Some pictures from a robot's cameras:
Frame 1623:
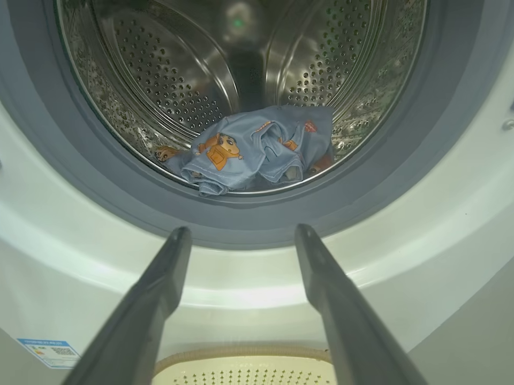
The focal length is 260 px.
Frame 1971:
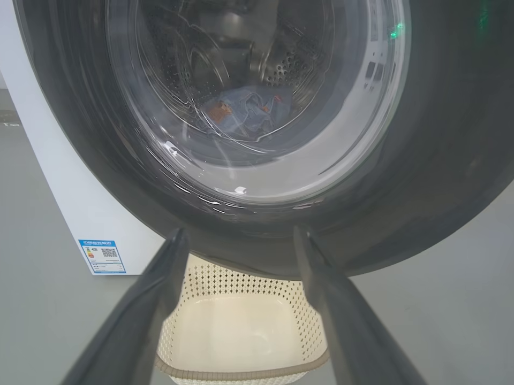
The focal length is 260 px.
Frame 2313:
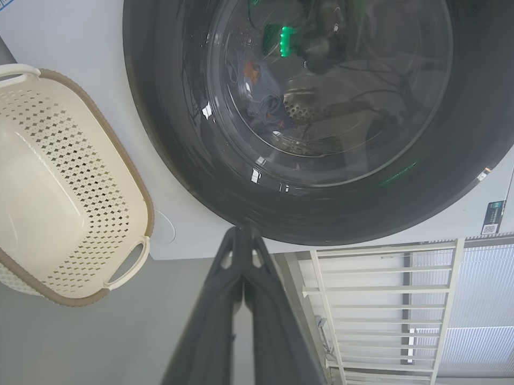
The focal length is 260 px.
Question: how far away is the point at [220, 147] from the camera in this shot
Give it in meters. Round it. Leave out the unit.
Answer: 0.38

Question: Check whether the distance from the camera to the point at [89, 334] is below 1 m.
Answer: Yes.

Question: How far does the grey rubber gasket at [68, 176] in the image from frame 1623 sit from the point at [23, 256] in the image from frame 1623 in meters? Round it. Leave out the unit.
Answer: 0.10

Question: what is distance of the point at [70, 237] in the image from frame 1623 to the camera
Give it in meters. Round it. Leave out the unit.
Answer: 0.22

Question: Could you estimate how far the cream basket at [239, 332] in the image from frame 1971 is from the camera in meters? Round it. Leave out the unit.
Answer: 0.51

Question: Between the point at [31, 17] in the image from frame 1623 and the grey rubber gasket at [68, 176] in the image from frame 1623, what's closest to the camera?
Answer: point at [31, 17] in the image from frame 1623

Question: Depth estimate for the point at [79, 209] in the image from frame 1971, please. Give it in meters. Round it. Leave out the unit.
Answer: 0.42

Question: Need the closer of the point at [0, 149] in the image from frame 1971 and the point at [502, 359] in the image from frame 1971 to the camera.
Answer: point at [502, 359] in the image from frame 1971

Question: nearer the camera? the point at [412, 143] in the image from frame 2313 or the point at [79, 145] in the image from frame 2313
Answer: point at [412, 143] in the image from frame 2313

